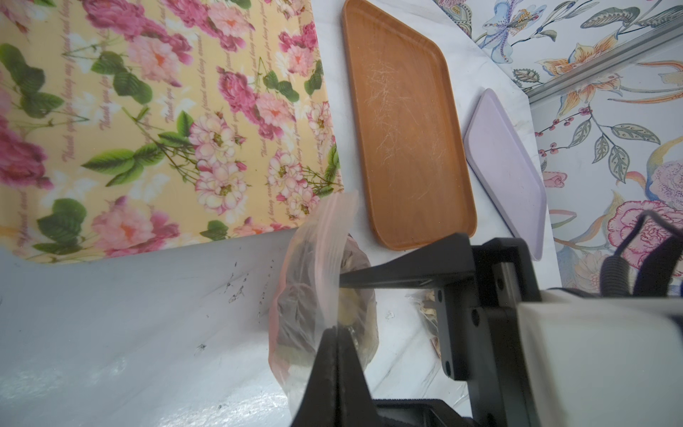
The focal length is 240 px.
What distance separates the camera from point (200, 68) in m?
0.19

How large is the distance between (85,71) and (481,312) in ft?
0.85

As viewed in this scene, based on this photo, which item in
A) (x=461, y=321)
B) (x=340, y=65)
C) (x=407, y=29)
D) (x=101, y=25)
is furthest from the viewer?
(x=407, y=29)

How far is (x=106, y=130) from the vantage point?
0.15m

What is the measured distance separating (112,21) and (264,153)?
125 millimetres

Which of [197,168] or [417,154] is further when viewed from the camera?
[417,154]

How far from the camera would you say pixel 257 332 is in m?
0.18

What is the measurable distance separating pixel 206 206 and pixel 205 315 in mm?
71

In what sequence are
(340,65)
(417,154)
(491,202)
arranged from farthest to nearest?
(491,202), (417,154), (340,65)

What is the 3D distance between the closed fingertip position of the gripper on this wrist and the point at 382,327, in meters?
0.17

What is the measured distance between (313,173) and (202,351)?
0.16 m

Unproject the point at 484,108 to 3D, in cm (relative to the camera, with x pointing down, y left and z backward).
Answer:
(-19.1, -29.9, -48.9)

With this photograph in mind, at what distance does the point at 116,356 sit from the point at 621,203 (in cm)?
91.8

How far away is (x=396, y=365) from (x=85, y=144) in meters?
0.30

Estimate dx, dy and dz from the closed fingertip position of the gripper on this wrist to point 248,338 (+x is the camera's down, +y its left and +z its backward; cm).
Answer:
(4.0, 6.7, -8.3)

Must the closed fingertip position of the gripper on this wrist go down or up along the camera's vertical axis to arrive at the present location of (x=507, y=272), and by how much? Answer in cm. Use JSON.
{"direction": "up", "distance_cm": 2.2}

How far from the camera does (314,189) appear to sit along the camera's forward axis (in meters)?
0.23

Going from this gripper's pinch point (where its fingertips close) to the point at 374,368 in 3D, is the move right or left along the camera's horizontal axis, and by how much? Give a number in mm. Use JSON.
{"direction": "right", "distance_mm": 36}

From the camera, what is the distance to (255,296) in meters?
0.19

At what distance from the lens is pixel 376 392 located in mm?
233

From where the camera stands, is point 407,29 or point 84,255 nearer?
point 84,255

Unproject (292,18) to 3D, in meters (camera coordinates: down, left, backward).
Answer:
(-0.187, 0.048, -0.253)

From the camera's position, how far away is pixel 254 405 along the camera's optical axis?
0.568 ft

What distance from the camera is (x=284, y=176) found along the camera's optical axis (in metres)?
0.21

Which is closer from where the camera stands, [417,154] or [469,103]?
[417,154]

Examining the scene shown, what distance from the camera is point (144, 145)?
0.528 feet

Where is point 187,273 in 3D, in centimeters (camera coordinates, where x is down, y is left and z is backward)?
(4.2, 10.3, -16.4)
